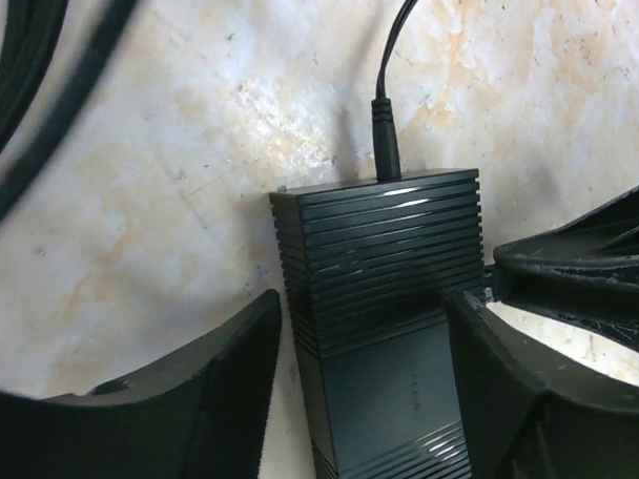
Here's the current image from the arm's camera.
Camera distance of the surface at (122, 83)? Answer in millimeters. About 134 mm
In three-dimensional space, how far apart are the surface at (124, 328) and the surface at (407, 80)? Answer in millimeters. About 130 mm
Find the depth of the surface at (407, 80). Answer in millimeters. About 171 mm
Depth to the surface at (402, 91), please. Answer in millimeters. About 171 mm
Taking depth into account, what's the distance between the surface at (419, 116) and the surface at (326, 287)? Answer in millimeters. About 83 mm
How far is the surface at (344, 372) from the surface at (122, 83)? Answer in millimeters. About 106 mm
